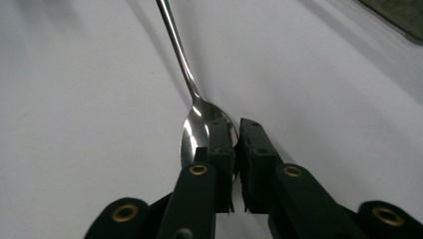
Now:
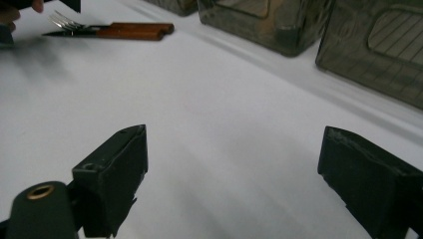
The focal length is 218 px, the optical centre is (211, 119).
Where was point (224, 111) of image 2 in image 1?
[305, 135]
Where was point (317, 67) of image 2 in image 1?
out of view
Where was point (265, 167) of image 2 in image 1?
out of view
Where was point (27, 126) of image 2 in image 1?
[29, 104]
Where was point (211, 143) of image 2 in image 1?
hidden
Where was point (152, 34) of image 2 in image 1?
out of view
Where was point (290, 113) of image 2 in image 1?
[411, 162]
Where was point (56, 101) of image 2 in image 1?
[62, 65]
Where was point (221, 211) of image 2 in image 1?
out of view
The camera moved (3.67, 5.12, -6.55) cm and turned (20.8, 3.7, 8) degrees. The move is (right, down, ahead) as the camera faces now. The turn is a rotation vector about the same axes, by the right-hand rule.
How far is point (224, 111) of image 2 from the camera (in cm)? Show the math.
Same point in image 1: (305, 135)
Lens distortion: small
Without the rotation = (305, 135) rotated by (-20.8, -3.7, -8) degrees = (303, 205)
Shift in y = 205 − 111 = 94 px
Pixels from centre = 205 − 119 = 86 px
Depth = (focal length × move down − pixels from centre × move ahead) / shift = (218 × 5.12 − 86 × (-6.55)) / 94 = (1116.16 − (-563.3)) / 94 = 1679.46 / 94 = 17.9 cm
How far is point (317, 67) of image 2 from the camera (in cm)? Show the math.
Same point in image 1: out of view, so can't triangulate
Depth ≈ 20.2 cm
